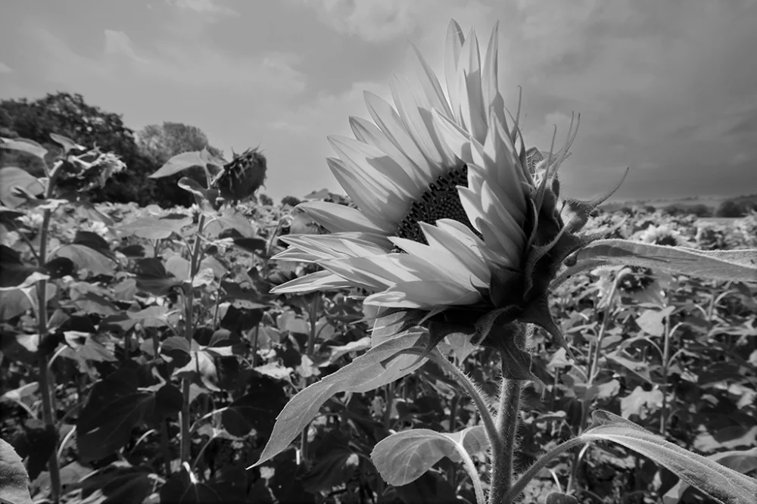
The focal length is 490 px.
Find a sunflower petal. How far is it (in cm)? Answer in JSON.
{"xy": [424, 295], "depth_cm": 28.7}
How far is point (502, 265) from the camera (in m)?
0.30
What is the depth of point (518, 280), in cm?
29.8
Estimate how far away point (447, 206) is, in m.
0.42
